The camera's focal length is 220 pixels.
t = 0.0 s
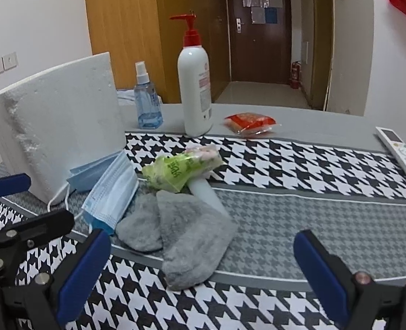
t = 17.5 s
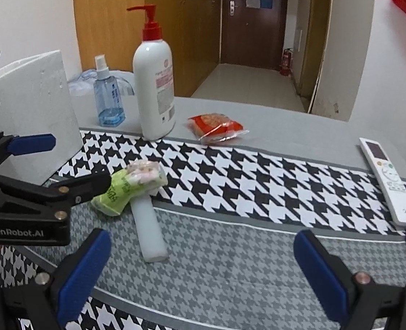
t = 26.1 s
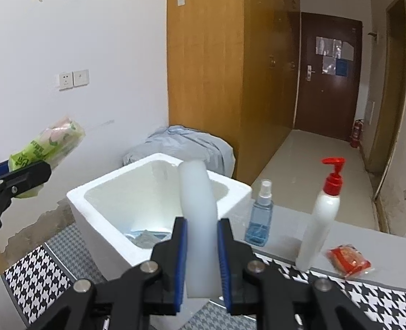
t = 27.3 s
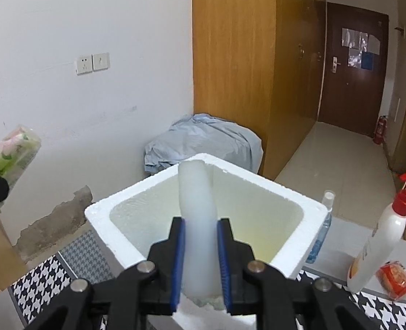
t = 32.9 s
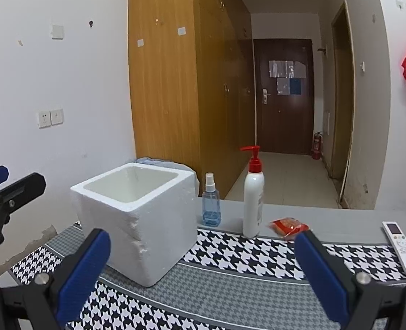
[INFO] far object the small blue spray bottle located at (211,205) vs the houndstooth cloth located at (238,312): small blue spray bottle
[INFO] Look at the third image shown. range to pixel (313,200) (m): 1.756
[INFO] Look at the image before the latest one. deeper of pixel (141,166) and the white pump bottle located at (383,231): pixel (141,166)
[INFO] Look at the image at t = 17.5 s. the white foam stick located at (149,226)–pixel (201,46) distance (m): 2.591
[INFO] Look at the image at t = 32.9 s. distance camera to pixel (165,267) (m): 0.367
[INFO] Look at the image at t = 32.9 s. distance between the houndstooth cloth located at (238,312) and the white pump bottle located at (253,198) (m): 0.226
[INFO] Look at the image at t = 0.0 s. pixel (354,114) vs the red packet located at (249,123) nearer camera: red packet located at (249,123)
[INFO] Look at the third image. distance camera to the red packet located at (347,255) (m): 0.315
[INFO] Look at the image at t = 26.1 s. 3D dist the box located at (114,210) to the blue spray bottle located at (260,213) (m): 0.238
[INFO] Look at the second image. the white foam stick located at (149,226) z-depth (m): 0.200
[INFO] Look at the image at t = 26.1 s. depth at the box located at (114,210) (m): 0.307
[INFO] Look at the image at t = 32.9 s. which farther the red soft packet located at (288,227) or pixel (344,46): pixel (344,46)
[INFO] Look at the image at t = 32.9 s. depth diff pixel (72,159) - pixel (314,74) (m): -1.978
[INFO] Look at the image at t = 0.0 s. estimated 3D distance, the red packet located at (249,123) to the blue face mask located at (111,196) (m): 0.234
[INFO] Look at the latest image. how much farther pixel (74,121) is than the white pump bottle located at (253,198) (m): 0.757
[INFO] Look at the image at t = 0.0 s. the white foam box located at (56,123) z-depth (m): 0.224
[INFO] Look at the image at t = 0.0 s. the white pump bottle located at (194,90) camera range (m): 0.322
